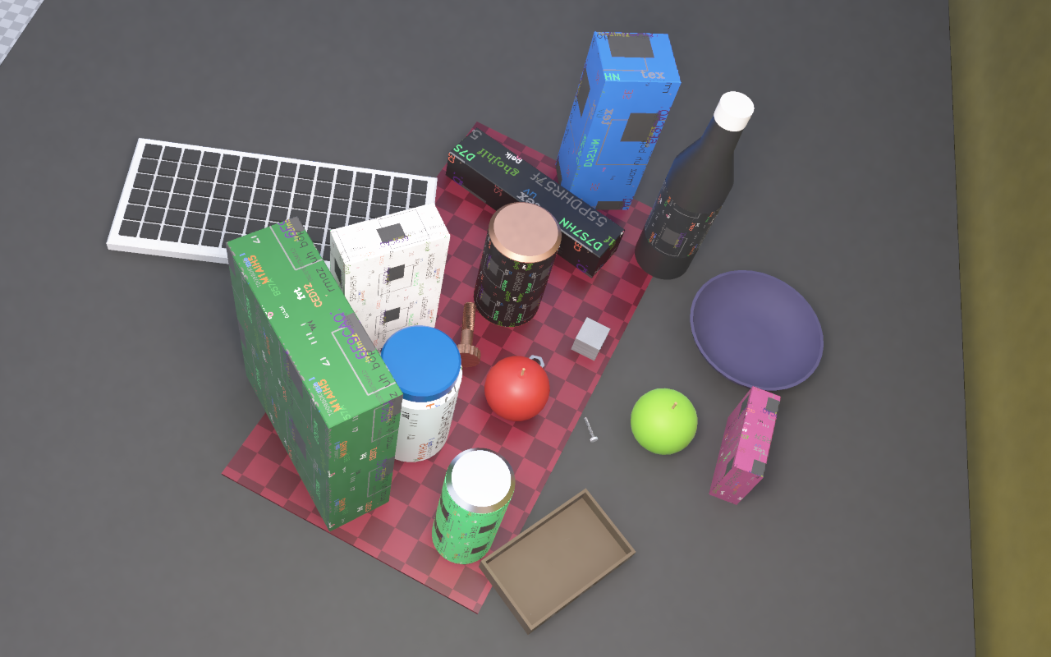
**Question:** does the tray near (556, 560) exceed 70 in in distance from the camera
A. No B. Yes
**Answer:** A

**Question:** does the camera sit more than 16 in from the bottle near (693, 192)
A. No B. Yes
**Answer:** B

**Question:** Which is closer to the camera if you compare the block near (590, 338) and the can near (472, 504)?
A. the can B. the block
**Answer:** A

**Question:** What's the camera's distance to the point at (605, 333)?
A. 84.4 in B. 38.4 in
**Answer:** B

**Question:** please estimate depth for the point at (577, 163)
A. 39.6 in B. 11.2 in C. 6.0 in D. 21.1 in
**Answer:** A

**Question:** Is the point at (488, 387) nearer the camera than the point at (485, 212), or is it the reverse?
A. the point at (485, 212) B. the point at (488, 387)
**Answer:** B

